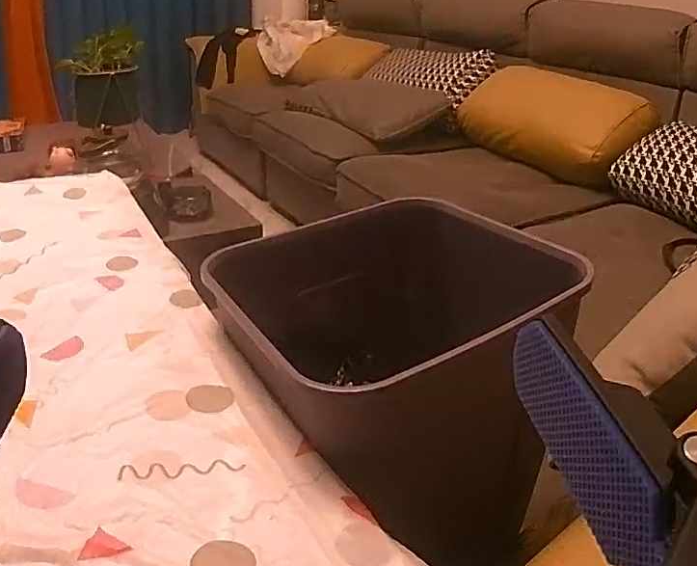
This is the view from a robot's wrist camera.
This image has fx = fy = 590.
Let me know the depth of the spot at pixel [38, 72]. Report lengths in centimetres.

286.7 centimetres, roughly.

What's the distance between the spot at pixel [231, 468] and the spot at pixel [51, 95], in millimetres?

Best guess: 3280 millimetres.

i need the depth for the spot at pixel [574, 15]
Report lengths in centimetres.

181.3 centimetres from the camera.

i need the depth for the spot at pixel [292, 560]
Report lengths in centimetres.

28.1 centimetres, roughly.

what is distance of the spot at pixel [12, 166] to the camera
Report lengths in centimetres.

The spot at pixel [12, 166] sits about 148.7 centimetres away.

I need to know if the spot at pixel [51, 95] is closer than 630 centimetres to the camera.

yep

